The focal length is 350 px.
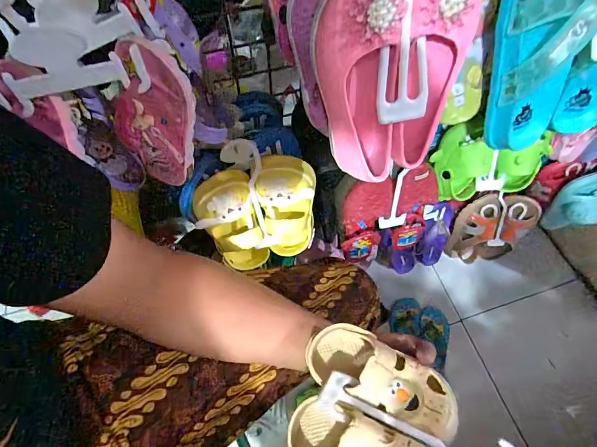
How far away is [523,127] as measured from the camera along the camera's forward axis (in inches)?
13.94

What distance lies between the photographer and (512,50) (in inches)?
11.87

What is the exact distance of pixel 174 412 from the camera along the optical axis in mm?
372

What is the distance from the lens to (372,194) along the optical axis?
472 mm

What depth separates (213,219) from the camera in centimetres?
44.3

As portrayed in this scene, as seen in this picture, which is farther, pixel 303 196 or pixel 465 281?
pixel 465 281

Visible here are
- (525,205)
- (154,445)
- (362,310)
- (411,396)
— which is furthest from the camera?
(525,205)

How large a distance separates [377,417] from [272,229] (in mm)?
254

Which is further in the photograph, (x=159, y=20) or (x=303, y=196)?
(x=303, y=196)

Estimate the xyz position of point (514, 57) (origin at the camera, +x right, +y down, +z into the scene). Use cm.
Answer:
(18.7, -14.4, 30.4)

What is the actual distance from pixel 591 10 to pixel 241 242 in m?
0.406

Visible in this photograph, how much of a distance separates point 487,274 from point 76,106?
1043 millimetres

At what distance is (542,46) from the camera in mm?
290

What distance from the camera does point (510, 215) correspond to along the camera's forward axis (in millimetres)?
785

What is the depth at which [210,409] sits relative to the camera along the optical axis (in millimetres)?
387

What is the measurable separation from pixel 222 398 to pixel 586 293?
105.1 cm

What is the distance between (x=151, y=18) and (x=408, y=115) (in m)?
0.239

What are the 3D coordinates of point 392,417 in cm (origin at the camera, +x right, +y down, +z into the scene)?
(7.8, 16.1, 29.0)

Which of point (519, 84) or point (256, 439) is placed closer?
point (519, 84)

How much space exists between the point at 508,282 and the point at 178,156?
1.018 meters

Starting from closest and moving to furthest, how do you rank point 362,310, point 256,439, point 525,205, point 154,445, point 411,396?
point 411,396 < point 154,445 < point 362,310 < point 525,205 < point 256,439

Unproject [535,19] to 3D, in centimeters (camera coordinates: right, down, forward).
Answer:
(19.0, -16.4, 28.1)

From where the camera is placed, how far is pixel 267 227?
1.532 feet
